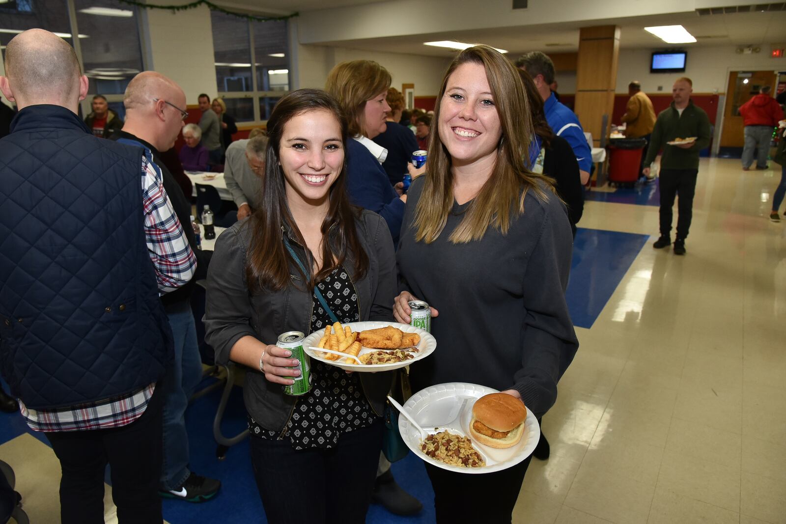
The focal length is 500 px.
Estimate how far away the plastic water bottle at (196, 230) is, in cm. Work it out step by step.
Edge pixels: (193, 215), (199, 249)
Physical span ≈ 19.0 cm
Span in the image = √((199 − 193)² + (249 − 215)²) = 35 px
Depth = focal length × physical span / span in the image = 500 × 19.0 / 35 = 271.4 cm
